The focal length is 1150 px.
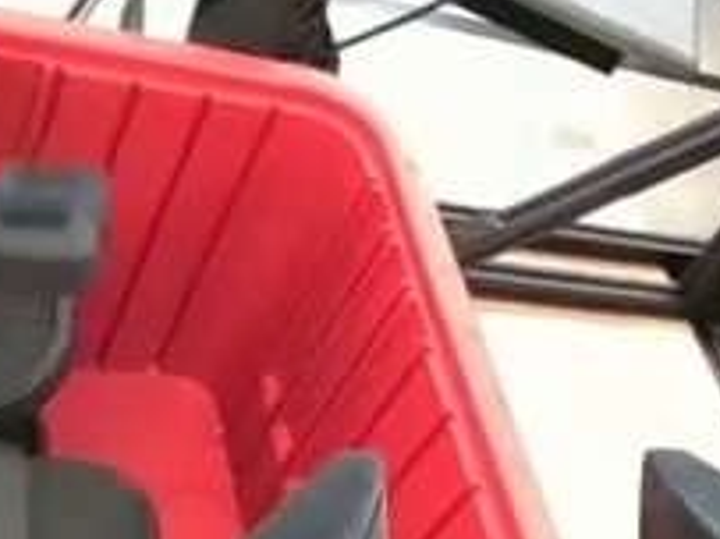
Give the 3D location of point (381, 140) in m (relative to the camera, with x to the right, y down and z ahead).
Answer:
(0.010, -0.058, 0.515)

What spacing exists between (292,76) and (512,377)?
30.6 cm

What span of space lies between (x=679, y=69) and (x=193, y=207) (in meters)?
0.61

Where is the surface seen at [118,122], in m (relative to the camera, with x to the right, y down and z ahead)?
(-0.100, -0.062, 0.488)

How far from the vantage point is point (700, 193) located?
883mm

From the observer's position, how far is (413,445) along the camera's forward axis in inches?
18.00

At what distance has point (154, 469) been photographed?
1.936 feet

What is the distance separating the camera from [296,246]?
554 mm

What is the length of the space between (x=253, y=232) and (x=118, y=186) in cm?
7.1

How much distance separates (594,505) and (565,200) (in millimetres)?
194

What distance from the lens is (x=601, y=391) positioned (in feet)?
2.51

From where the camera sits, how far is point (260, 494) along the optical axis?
57.8cm

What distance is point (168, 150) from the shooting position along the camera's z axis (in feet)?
1.66

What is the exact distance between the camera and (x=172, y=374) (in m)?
0.62

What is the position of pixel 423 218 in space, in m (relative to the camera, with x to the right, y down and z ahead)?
(0.028, -0.022, 0.498)

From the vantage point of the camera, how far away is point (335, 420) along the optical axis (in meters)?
0.53

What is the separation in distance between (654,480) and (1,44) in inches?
15.86

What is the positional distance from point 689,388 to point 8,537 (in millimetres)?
523
